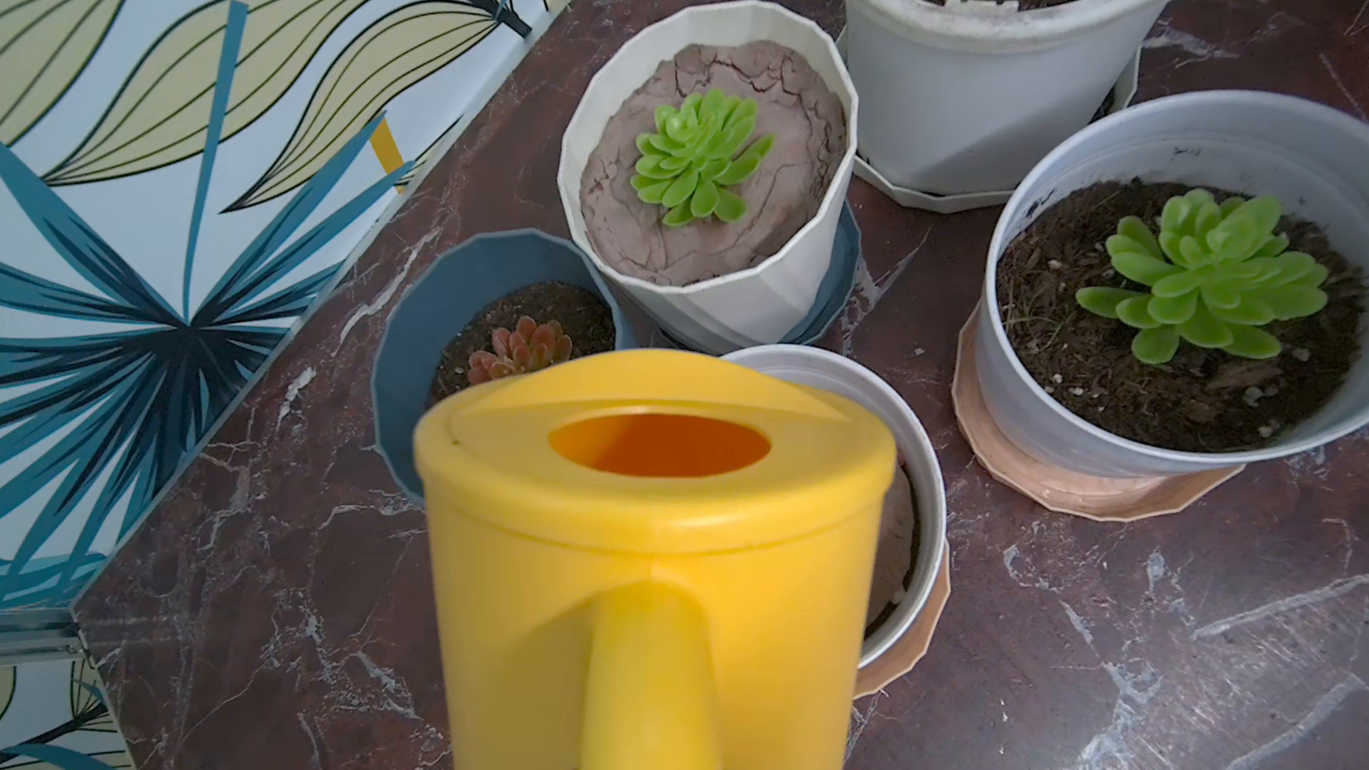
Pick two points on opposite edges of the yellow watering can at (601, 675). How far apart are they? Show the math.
True size ≈ 7.6 cm
Edges: (446, 693), (860, 646)
Size in pixels = √((860 − 446)² + (693 − 646)²) = 417 px
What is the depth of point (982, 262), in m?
0.341
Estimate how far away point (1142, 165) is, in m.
0.243
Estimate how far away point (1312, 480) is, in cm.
28.0
